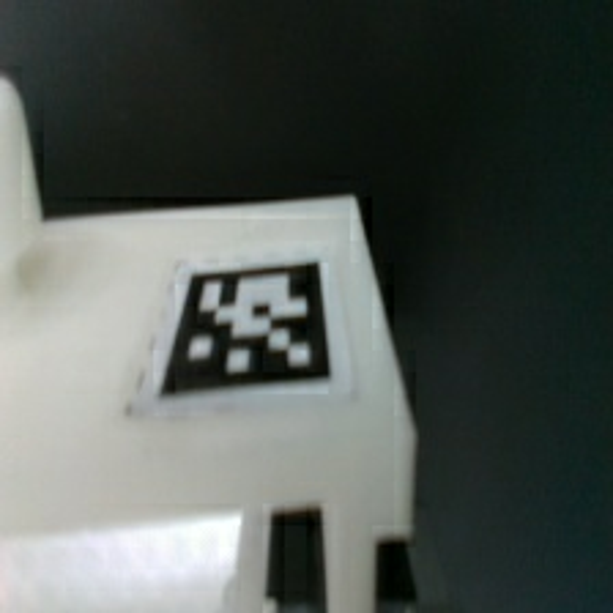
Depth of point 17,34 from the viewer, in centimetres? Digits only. 8.4
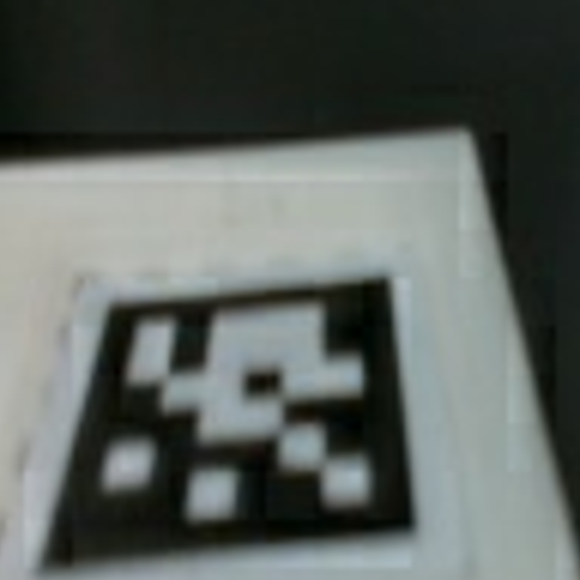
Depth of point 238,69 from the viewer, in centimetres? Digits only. 16.1
